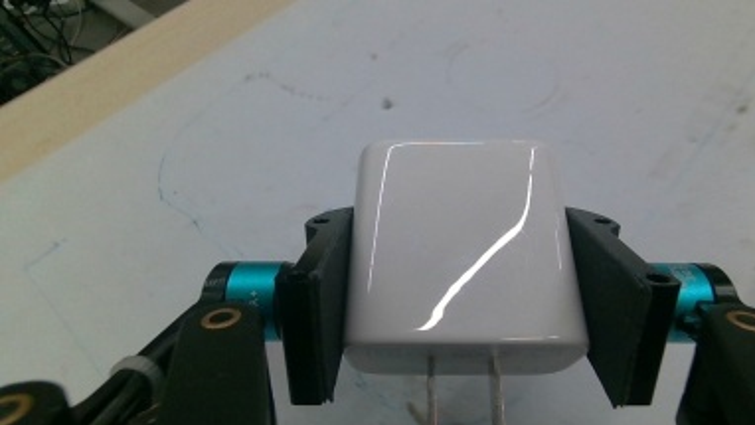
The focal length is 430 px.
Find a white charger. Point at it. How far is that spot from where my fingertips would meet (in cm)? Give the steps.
Where the fingertips would meet: pixel (457, 244), depth ≈ 11.2 cm
White charger: pixel (463, 307), depth ≈ 8.6 cm
Forward = object depth - fingertip depth = 8.6 - 11.2 = -2.6 cm
Right of the fingertips ≈ -0.1 cm
Down from the fingertips ≈ 1.2 cm
Distance = √(forward² + right² + down²) = √((-2.6)² + (-0.1)² + 1.2²) = 2.9 cm
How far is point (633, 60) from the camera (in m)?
0.196
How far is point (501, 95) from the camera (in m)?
0.189
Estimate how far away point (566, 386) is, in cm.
12.8
